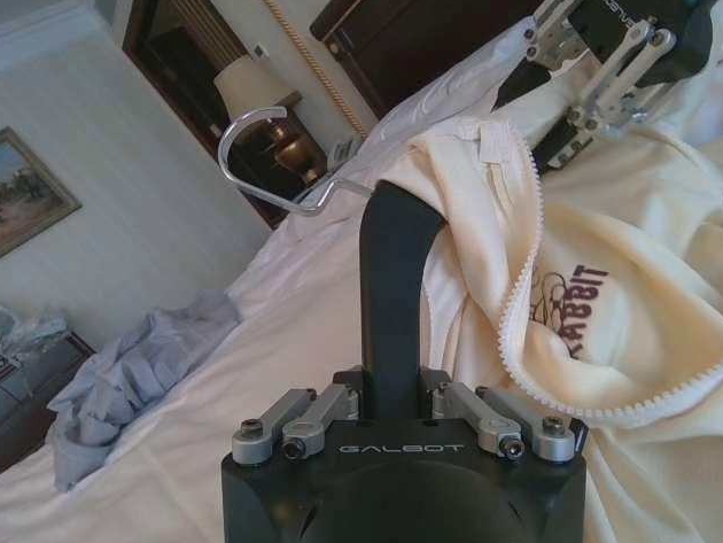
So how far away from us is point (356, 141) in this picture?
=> Around 2.17 m
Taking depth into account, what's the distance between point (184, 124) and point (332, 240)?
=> Around 2.85 m
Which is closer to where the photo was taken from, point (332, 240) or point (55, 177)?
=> Point (332, 240)
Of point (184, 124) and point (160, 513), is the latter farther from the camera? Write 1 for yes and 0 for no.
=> 0
